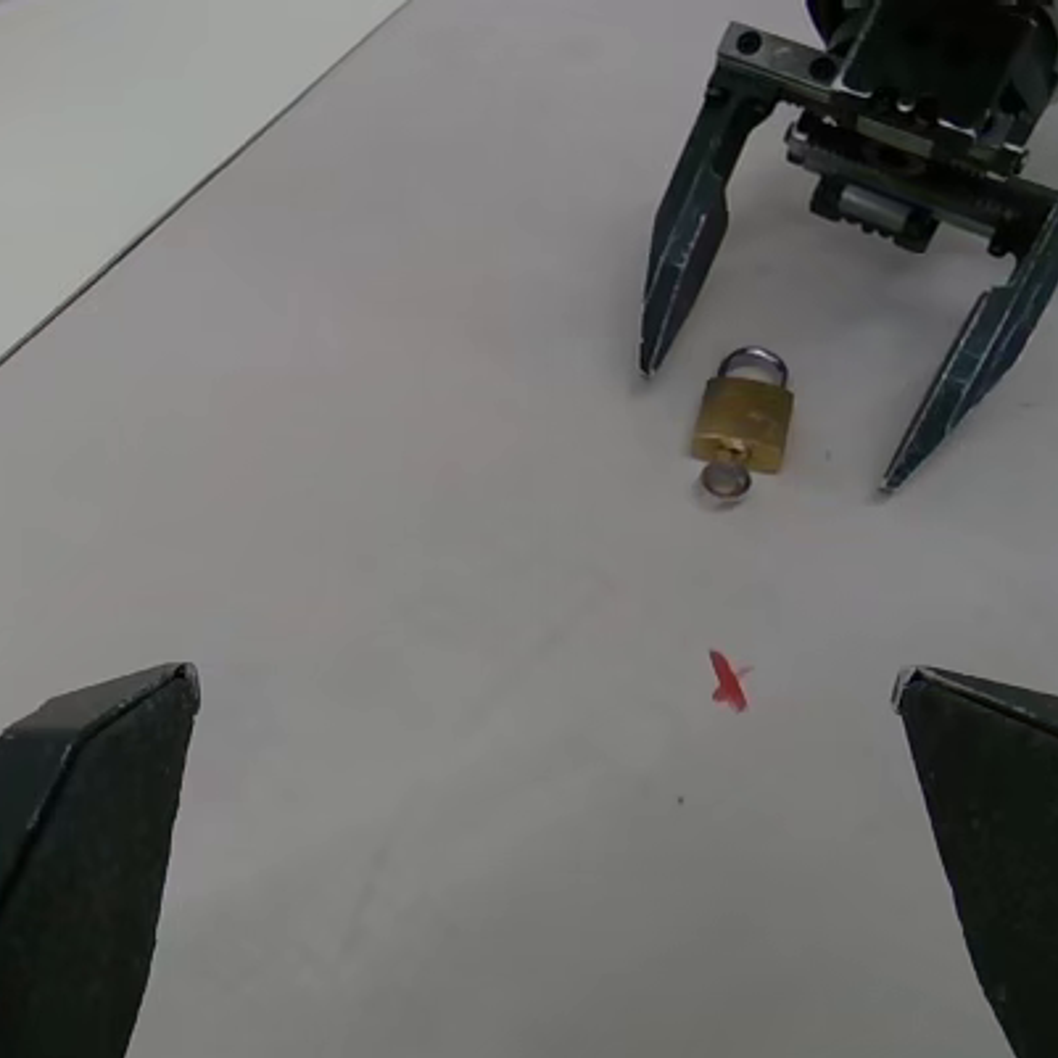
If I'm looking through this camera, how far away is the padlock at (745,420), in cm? 26.1 cm
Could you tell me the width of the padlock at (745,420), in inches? 0.9 in
